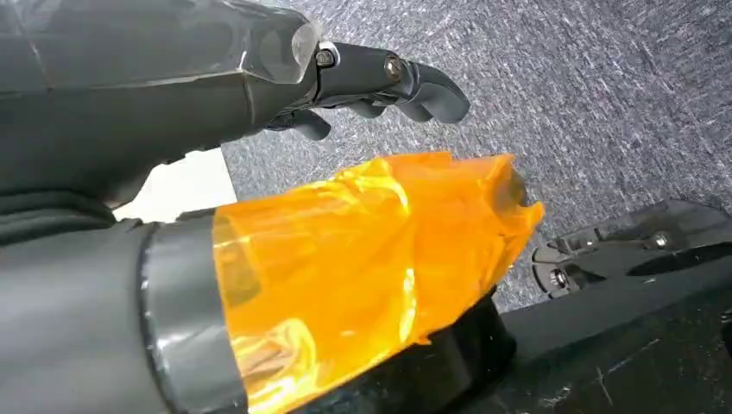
From the viewpoint of this photo, the point at column 709, row 314 is 4.0 in away.
Along the camera's viewing axis, the point at column 425, row 54 is 23.1 in out.
The difference in camera distance, the point at column 417, row 147 minus the point at column 703, row 335, is 20.6 in.
From the viewpoint of this photo, the point at column 277, row 177 is 35.1 in away.
